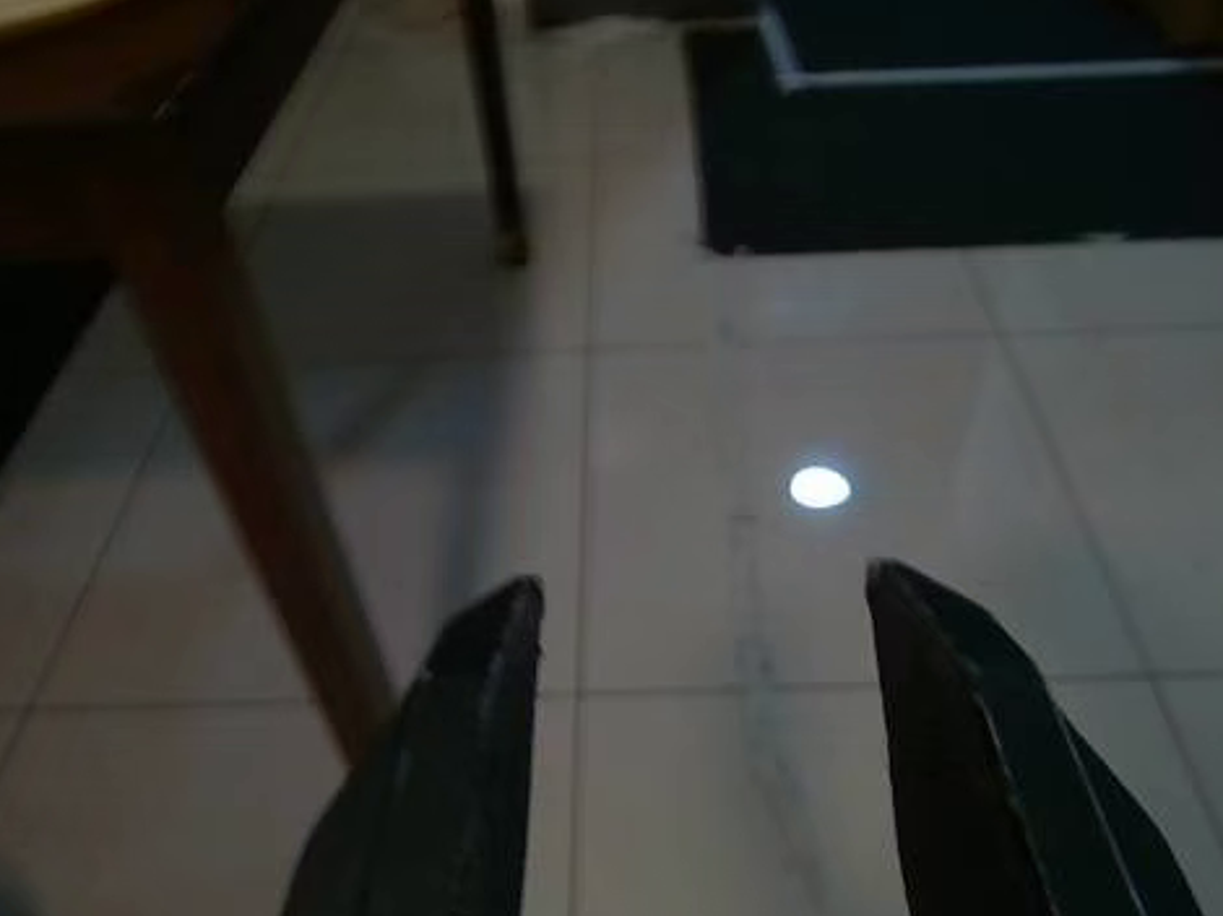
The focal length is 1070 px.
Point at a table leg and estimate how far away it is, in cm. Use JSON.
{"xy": [178, 258], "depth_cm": 48.4}
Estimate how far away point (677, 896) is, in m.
0.884
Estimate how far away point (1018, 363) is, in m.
1.344
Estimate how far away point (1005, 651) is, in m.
0.089
